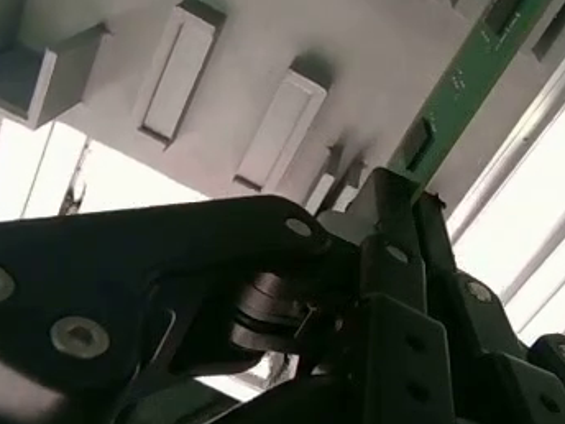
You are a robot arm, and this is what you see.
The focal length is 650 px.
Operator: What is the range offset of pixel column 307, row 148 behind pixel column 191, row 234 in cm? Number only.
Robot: 17.2
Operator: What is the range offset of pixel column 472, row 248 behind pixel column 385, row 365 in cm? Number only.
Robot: 20.8
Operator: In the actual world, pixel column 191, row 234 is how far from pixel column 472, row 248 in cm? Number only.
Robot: 21.5
